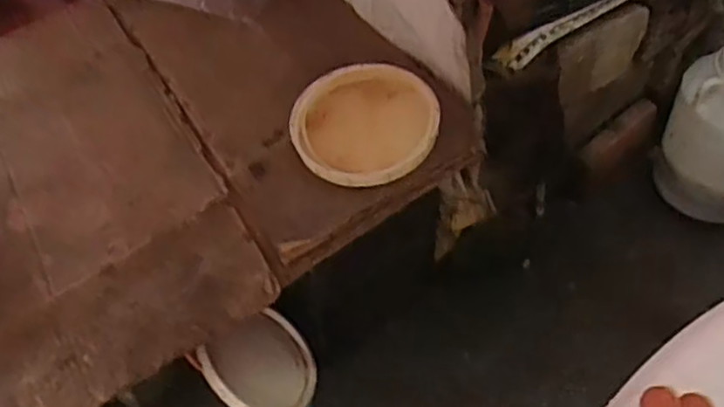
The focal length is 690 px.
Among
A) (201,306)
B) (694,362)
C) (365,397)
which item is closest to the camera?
(694,362)

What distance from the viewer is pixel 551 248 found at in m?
1.573

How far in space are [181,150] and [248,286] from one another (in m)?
0.281

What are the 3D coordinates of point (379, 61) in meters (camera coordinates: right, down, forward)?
(0.029, -0.238, 1.161)

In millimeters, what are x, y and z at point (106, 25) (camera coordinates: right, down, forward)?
(-484, -336, 1313)

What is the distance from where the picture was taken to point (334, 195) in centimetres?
104.4

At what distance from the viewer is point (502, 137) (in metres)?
1.273

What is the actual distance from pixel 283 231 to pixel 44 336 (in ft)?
1.254

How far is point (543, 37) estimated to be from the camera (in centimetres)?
123.5

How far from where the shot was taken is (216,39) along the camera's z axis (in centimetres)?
126.6

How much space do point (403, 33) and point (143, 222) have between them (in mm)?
519

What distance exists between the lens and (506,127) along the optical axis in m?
1.260

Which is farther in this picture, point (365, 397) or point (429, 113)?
point (365, 397)

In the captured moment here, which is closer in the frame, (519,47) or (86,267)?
(86,267)

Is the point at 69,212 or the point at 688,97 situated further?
the point at 688,97

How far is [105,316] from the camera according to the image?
3.350ft

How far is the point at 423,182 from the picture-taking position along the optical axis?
1.066 meters

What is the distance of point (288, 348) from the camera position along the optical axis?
4.701ft

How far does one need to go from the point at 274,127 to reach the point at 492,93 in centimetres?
38.7

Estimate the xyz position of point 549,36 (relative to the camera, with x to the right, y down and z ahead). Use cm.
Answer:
(33.5, -29.8, 123.5)

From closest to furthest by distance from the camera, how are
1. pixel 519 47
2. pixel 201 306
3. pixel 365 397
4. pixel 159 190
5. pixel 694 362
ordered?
pixel 694 362
pixel 201 306
pixel 159 190
pixel 519 47
pixel 365 397

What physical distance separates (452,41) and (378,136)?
182mm

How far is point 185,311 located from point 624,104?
3.494ft
